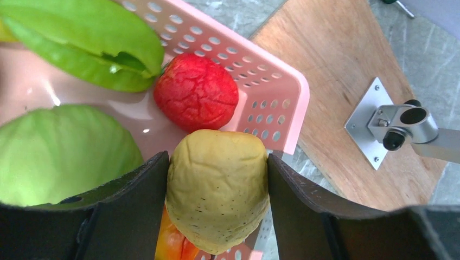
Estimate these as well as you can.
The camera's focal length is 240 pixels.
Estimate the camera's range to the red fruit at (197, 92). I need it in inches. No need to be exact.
7 inches
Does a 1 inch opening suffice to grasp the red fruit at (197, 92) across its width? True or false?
False
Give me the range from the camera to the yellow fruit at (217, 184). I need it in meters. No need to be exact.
0.12 meters
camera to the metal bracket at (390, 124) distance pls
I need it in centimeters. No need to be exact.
30 centimeters
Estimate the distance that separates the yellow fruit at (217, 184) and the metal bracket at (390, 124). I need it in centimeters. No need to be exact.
29 centimeters
